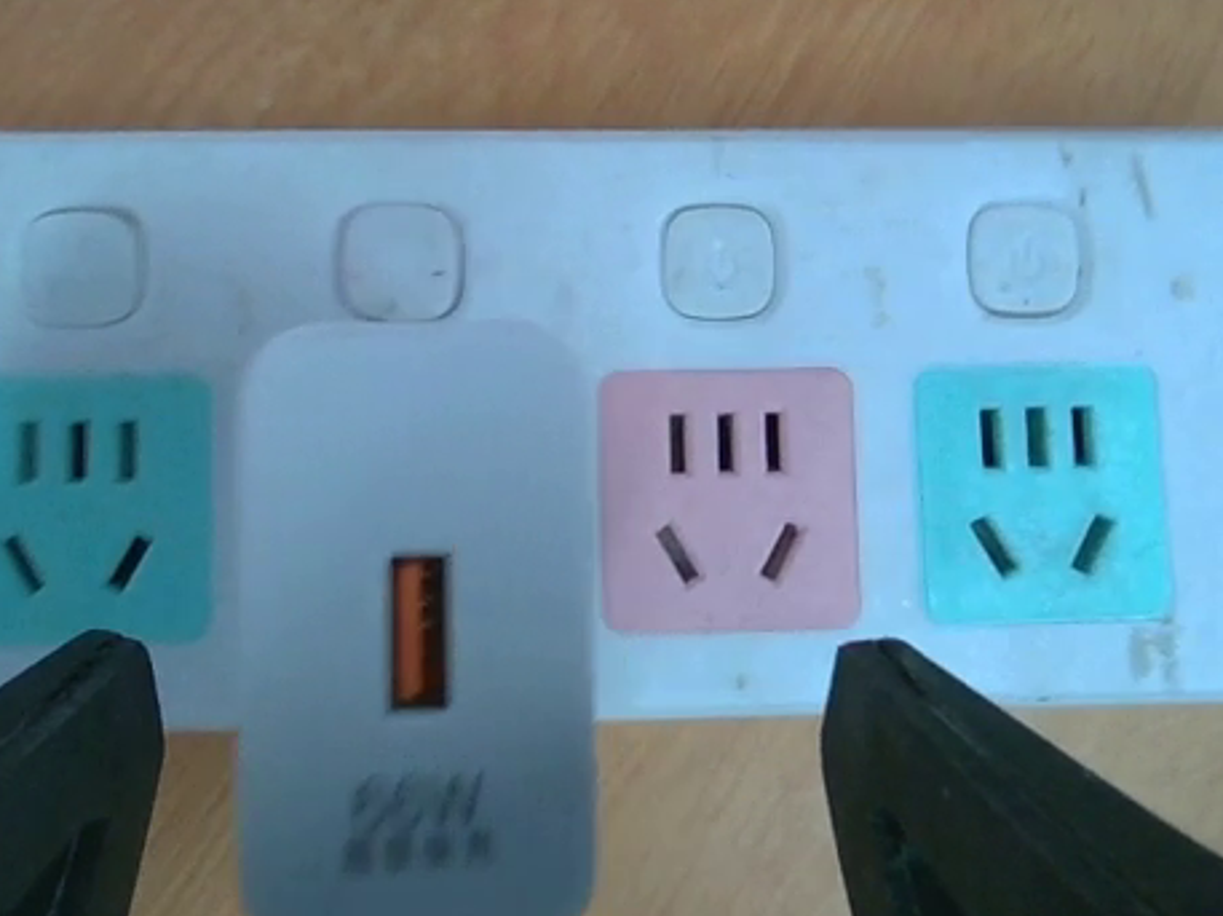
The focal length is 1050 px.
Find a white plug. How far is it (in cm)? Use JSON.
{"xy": [416, 625], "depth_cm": 8.3}
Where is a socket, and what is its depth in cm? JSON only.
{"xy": [1138, 223], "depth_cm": 14.0}
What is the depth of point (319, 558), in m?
0.083
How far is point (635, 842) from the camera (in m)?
0.161
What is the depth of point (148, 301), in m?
0.134
